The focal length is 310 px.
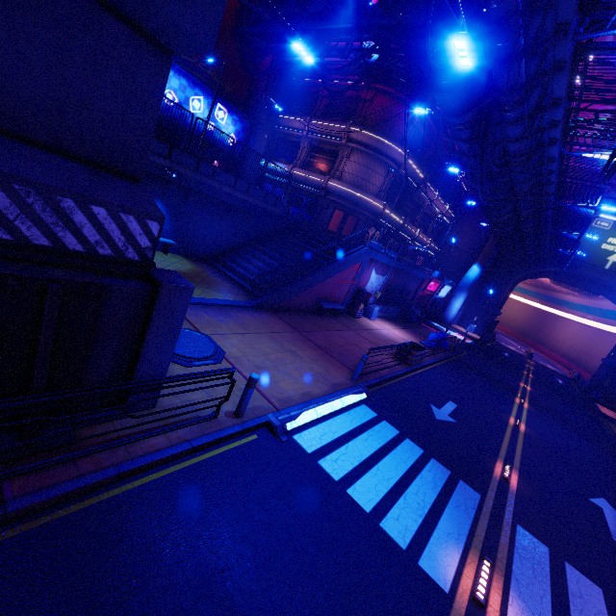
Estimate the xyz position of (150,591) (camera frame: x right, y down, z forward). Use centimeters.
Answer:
(-190, 343, 372)

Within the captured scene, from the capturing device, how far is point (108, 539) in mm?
4035

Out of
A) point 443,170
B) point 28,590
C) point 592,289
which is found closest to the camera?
point 28,590

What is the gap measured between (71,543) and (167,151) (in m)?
15.6

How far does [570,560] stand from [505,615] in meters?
3.49

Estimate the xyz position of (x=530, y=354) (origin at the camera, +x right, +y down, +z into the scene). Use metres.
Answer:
(30.77, 6.45, 42.53)

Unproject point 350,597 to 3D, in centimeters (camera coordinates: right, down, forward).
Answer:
(64, 430, 458)

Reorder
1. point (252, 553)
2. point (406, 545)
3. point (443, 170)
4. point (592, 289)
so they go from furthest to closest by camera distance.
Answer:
point (592, 289), point (443, 170), point (406, 545), point (252, 553)

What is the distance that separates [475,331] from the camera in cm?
4234

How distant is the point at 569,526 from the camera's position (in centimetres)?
862

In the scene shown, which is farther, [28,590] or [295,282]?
[295,282]

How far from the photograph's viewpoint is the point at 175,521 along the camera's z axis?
4.57 m

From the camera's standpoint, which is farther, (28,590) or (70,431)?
(70,431)

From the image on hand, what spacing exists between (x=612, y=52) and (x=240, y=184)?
1662 centimetres

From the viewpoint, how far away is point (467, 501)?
25.5ft

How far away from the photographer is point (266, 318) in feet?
45.6

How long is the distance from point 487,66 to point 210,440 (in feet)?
43.0

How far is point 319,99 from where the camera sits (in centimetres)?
2953

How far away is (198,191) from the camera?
16672mm

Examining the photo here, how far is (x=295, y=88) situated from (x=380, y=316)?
82.2 feet

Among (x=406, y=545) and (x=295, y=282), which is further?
(x=295, y=282)

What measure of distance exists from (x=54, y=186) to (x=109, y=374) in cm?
304

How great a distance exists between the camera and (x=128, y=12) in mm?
3938
